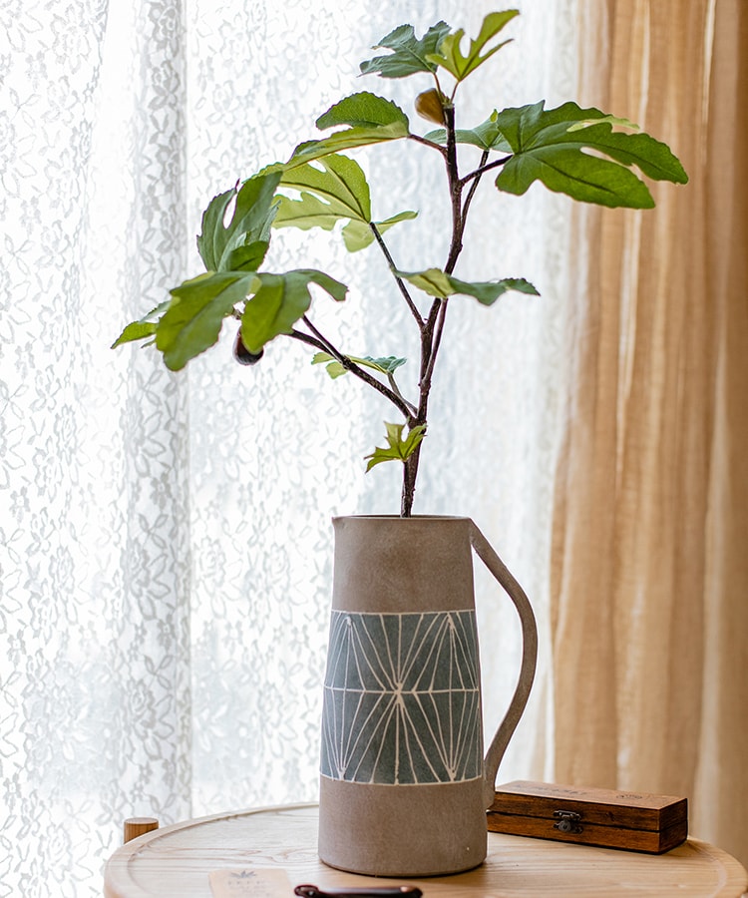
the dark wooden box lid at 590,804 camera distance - 153.9 cm
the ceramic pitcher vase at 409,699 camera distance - 139.4 cm
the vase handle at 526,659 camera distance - 148.3 cm
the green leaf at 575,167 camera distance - 138.9 cm
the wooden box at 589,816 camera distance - 154.1 cm
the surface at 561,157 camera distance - 139.0 cm
